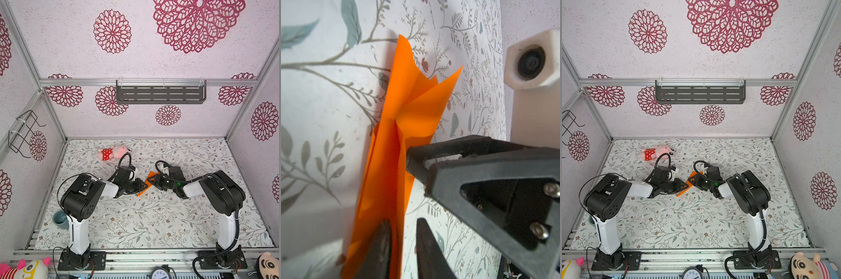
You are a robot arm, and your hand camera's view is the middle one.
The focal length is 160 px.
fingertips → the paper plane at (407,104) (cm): 7.6
